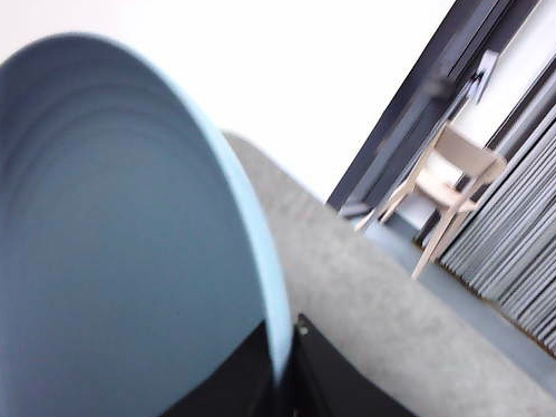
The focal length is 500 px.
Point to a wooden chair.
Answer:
[446, 177]

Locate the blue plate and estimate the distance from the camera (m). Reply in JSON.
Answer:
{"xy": [89, 250], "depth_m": 0.199}

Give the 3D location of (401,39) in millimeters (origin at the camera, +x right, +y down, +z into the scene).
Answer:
(309, -421, 1281)

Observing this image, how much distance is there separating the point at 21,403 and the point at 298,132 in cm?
104.3

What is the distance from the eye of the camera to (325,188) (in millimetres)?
1589

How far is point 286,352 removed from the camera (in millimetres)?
111

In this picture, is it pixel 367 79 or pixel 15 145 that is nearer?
pixel 15 145

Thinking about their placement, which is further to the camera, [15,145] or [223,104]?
[223,104]

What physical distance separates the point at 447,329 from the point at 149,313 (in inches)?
26.16

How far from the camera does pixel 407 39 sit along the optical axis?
1.31 meters

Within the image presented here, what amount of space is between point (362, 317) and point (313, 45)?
0.59m

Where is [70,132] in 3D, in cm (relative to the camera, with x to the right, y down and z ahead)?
(-8.1, -3.0, 20.1)

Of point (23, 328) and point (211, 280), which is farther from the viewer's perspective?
point (23, 328)

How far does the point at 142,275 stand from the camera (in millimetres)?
183

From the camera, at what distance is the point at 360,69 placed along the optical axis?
48.40 inches

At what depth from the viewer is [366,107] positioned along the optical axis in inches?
54.90

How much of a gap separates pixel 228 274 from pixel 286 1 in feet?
2.67

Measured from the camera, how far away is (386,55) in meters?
1.27

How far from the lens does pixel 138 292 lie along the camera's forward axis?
0.18 metres
